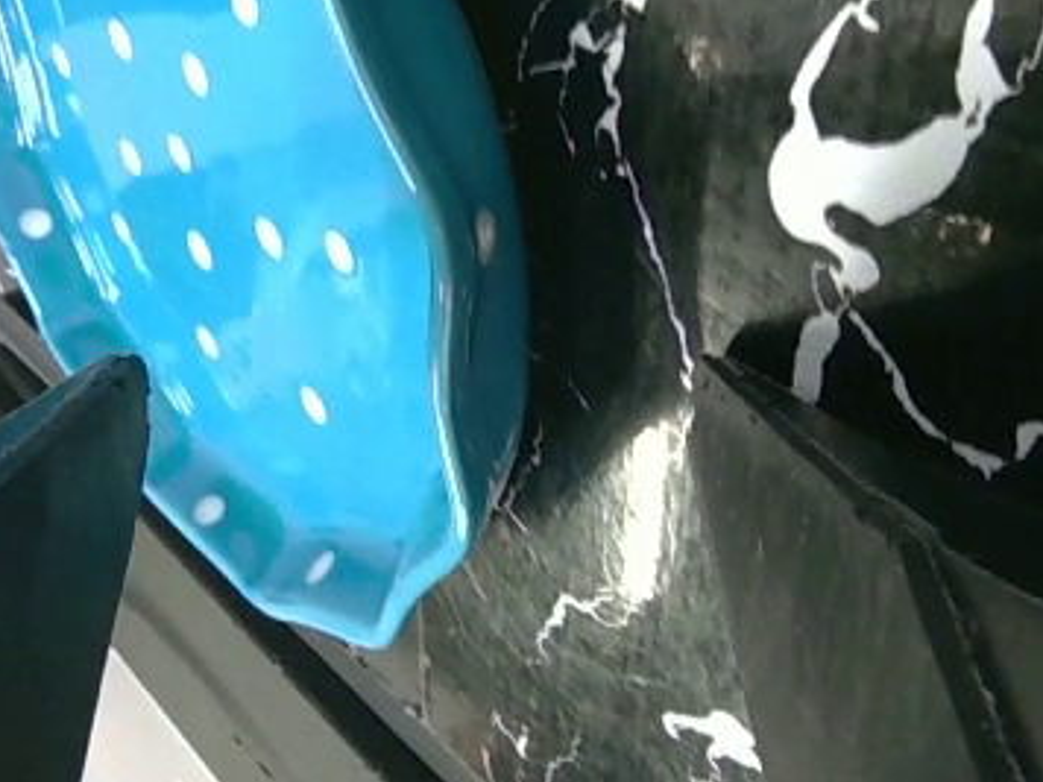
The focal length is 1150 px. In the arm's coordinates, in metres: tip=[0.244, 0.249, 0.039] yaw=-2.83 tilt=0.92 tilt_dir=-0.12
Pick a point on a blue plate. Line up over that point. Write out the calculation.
Blue plate: pixel (224, 106)
Spot straight below the gripper: (475, 352)
Gap right in the image ≈ -0.080 m
Gap up in the image ≈ 0.006 m
Image right, in the arm's axes = (cos(yaw), sin(yaw)) = (cos(-2.83), sin(-2.83)) = (-0.952, -0.307)
Image up, in the arm's axes = (-sin(yaw), cos(yaw)) = (0.307, -0.952)
Move = gap right × image right + gap up × image up = -0.080 × (-0.952, -0.307) + 0.006 × (0.307, -0.952) = (0.078, 0.019) m
New position = tip + move = (0.244, 0.249) + (0.078, 0.019) = (0.322, 0.268) m
Distance to move = √(0.078² + 0.019²) = 0.080 m
Lined up to begin with (within 0.02 m)? 0.080 ≥ 0.02, so no
